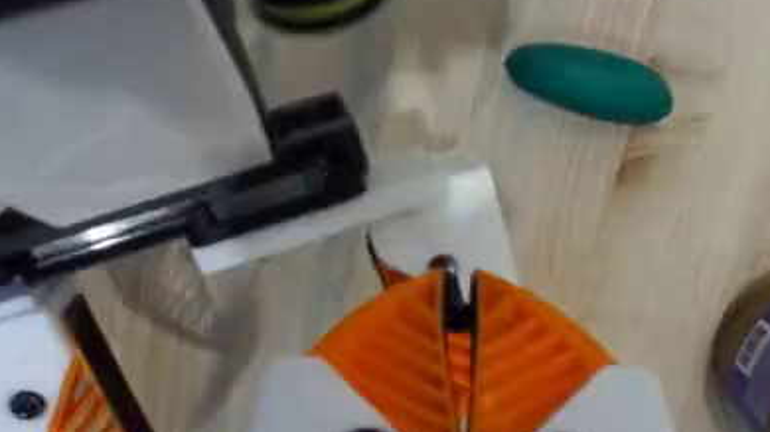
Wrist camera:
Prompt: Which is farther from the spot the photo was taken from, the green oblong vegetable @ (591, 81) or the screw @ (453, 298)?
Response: My answer is the green oblong vegetable.

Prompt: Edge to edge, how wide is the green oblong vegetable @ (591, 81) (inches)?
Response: It measures about 1.2 in.

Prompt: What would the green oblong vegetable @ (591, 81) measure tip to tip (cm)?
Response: Maybe 8.9 cm.

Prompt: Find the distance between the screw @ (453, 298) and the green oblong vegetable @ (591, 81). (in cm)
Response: Around 19.7 cm, point to point.

